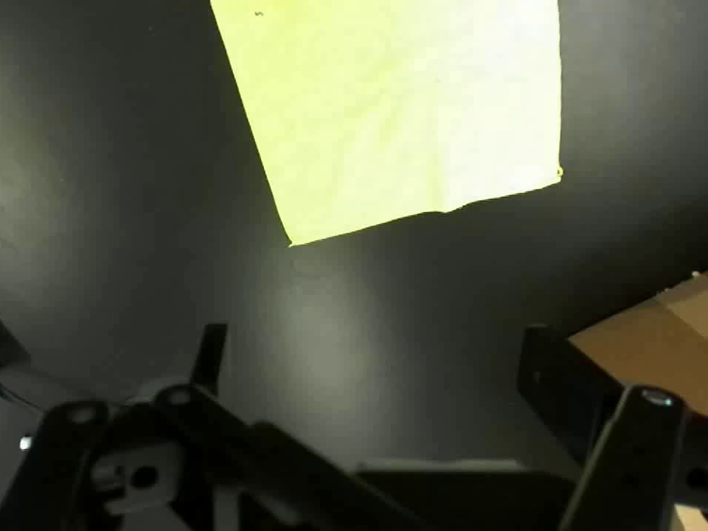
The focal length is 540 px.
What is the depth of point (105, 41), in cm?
58.9
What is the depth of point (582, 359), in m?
0.134
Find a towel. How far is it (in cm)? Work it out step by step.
Pixel: (406, 110)
Opposite edges: (249, 123), (561, 118)
Apparent size = √((561 − 249)² + (123 − 118)²) = 312 px
Actual size ≈ 37.5 cm
Depth = focal length × actual size ÷ apparent size = 540 × 37.5 ÷ 312 = 64.9 cm
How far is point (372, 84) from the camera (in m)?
0.624
